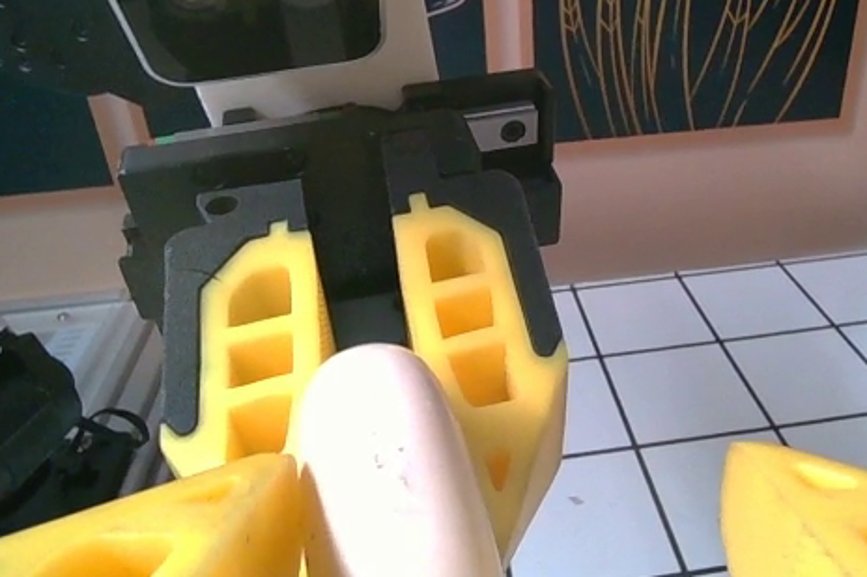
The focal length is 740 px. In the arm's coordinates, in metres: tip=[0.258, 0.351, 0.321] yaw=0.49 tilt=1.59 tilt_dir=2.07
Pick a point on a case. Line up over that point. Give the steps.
Case: at (393, 490)
Going straight down, the gripper lands at: (511, 496)
Offset right in the picture ≈ -0.014 m
Offset up in the picture ≈ -0.004 m
Picture right, in the arm's axes = (cos(yaw), sin(yaw)) = (cos(0.49), sin(0.49)) = (0.882, 0.471)
Picture up, in the arm's axes = (-sin(yaw), cos(yaw)) = (-0.471, 0.882)
Move = offset right × picture right + offset up × picture up = -0.014 × (0.882, 0.471) + (-0.004) × (-0.471, 0.882) = (-0.010, -0.010) m
Target = tip + move = (0.258, 0.351) + (-0.010, -0.010) = (0.248, 0.341) m
Length of the move = √((-0.010)² + (-0.010)²) = 0.014 m
Lined up before the move (within 0.02 m)? 0.014 < 0.02, so yes
